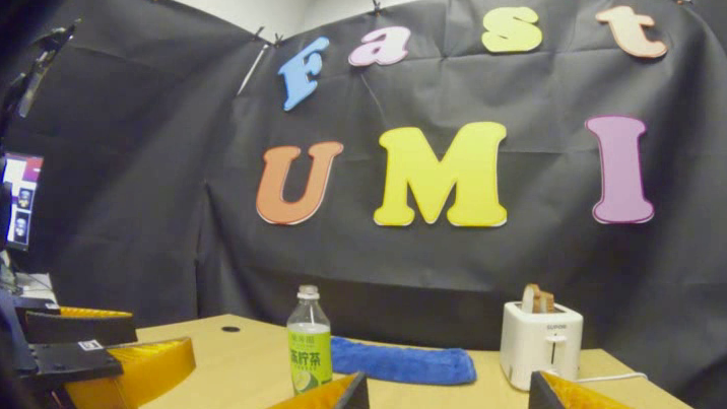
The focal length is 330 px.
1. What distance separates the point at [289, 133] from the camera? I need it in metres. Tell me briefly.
From where the picture was taken, the point at [289, 133] is about 1.156 metres away.
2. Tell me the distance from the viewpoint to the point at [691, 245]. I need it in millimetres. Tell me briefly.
The point at [691, 245] lies at roughly 453 millimetres from the camera.
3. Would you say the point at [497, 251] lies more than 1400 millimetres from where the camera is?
No.
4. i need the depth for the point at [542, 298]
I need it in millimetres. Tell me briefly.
The point at [542, 298] is at a depth of 534 millimetres.
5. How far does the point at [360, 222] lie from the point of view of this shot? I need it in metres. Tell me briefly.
Along the camera's viewing axis, the point at [360, 222] is 0.917 metres out.
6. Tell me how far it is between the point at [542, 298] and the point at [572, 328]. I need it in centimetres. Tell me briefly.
The point at [542, 298] and the point at [572, 328] are 11.4 centimetres apart.
